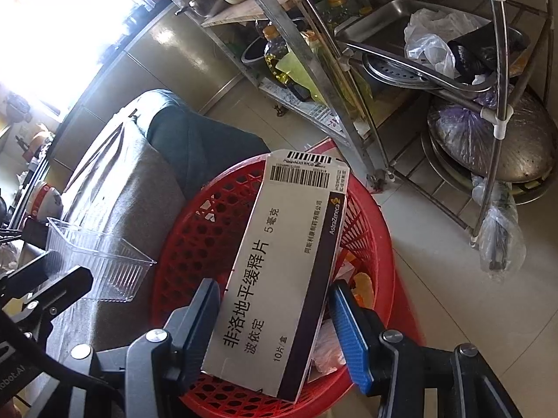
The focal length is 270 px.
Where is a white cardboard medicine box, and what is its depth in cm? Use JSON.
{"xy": [269, 318], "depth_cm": 11.1}
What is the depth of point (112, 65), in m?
1.21
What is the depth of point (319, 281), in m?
0.12
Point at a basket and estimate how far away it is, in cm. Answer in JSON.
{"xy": [201, 246], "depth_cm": 29.6}
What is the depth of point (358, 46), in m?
0.35
